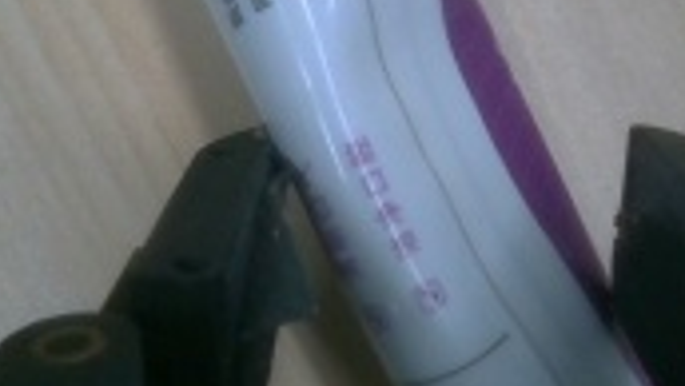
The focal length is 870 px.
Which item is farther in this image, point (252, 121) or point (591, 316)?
point (252, 121)

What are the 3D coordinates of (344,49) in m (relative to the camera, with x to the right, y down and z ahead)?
(0.000, -0.017, 0.100)

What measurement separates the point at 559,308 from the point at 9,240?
75 mm

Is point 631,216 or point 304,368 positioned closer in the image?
point 631,216

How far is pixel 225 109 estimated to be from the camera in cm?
12.4

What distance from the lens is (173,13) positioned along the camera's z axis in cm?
12.2

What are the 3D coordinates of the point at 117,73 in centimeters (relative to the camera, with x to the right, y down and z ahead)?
(-3.2, -1.7, 12.2)

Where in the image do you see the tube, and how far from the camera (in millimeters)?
[388,57], 106 millimeters

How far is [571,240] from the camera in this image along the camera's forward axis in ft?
0.32

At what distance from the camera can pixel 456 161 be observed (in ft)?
0.36

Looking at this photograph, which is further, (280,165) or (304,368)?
(304,368)

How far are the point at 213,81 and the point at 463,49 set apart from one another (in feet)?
0.12

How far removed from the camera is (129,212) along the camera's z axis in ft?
0.40

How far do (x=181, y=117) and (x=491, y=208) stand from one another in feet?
0.15

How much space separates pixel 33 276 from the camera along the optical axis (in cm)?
12.3

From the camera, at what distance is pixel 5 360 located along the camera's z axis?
0.07 metres

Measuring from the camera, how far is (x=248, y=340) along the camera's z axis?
7.9cm
